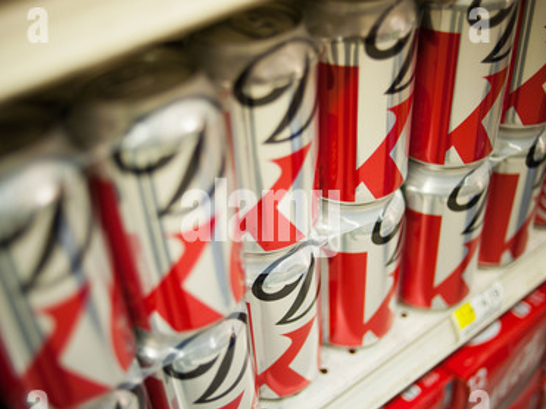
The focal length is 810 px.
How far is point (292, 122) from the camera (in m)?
0.384
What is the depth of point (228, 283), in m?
0.386
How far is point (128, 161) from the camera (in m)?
0.325
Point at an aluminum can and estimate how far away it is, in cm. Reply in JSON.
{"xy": [164, 187], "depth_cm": 33.5}
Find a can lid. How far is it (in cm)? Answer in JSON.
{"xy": [133, 94], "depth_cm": 33.1}
